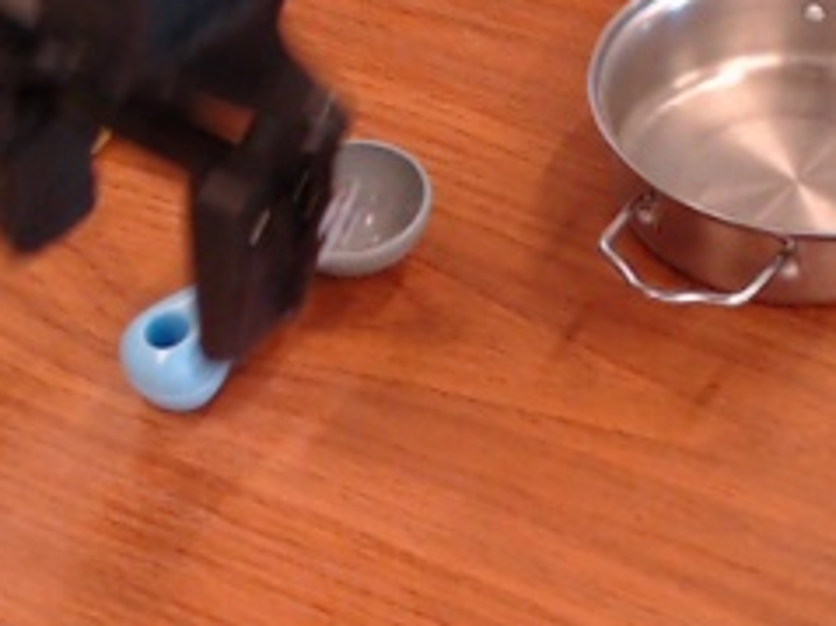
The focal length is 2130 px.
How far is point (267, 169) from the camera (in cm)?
38.9
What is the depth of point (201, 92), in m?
0.385
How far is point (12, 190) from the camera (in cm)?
43.5
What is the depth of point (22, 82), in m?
0.423
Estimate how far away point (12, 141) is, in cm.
42.8
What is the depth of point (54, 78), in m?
0.417
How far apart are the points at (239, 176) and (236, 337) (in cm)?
4.0
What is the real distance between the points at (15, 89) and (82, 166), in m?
0.036
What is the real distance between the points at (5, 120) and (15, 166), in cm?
1.2
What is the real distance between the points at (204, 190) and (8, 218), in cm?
6.7
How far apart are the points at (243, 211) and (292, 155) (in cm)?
1.4
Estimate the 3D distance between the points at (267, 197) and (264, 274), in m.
0.018
